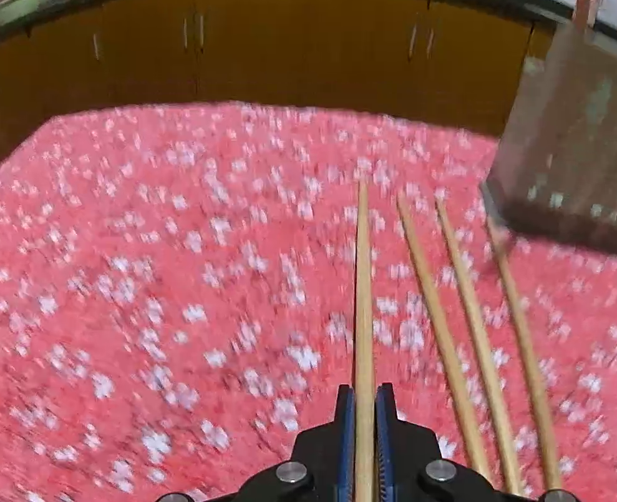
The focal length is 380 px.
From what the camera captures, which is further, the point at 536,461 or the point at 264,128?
the point at 264,128

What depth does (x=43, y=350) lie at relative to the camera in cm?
15.3

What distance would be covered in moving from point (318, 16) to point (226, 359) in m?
1.233

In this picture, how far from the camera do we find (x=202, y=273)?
193mm

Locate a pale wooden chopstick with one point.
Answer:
(363, 293)

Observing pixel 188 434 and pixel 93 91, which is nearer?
pixel 188 434

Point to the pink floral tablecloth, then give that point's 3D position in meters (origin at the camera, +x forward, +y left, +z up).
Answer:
[116, 300], at (0.178, 0.098, -0.022)

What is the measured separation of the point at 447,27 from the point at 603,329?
1223 mm

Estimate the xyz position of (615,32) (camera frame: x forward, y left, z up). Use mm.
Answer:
(1275, -1496, 1230)

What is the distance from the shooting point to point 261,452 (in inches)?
5.04

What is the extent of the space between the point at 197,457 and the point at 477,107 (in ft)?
4.695

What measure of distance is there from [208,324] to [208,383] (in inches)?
1.17

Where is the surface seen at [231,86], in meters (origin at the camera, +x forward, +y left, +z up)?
(1.268, 0.285, 0.586)

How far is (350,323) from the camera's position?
0.569 feet

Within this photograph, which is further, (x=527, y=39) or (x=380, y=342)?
(x=527, y=39)

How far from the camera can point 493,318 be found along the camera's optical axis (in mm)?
179

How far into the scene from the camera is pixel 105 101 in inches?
50.90

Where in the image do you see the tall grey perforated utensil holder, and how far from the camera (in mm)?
[604, 143], 177 mm

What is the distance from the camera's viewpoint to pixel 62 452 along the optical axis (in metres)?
0.119

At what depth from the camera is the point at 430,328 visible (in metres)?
0.173
